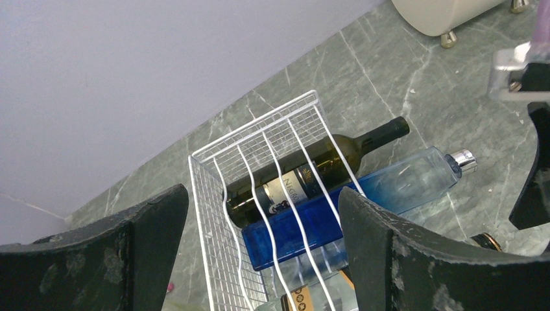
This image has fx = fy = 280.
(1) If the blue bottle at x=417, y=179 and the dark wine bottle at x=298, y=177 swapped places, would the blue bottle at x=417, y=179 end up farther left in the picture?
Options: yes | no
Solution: yes
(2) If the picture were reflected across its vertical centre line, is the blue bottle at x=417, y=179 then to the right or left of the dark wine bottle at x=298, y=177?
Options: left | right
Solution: left
